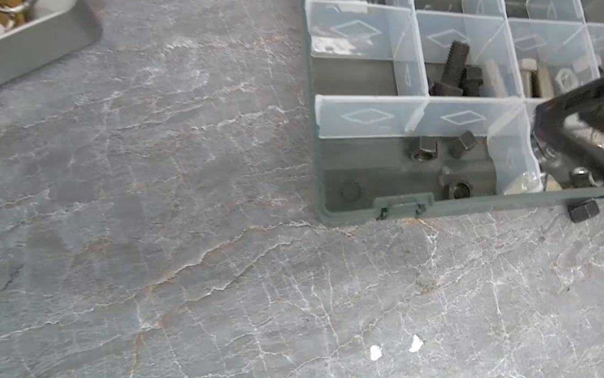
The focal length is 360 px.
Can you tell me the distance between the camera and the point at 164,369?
0.241 m

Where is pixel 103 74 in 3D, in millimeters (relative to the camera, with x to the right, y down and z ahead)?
(-125, -70, 293)

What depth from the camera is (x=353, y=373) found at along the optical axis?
0.774 ft

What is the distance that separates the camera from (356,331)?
24.3cm

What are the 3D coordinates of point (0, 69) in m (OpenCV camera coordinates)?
(-0.171, -0.065, 0.279)

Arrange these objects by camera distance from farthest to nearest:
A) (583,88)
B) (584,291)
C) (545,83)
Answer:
(545,83), (584,291), (583,88)

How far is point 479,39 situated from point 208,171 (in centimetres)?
22.2

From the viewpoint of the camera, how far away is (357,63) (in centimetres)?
29.6

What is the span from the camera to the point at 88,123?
28.3 cm

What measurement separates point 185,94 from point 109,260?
113 millimetres

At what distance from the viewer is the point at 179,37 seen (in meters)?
0.302

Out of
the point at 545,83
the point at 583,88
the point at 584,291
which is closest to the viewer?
the point at 583,88

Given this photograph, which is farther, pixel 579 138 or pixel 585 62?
pixel 585 62

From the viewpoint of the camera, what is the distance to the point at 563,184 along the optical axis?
0.270m

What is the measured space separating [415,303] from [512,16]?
26.7 centimetres

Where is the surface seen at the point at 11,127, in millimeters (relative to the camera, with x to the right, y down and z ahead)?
(-170, -33, 282)

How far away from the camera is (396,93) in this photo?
0.291 metres

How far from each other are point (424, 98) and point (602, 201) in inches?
7.90

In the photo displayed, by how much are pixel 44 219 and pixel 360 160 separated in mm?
197

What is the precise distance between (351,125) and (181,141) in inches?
4.56

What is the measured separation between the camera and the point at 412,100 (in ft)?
0.737

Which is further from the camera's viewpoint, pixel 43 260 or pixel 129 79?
pixel 129 79
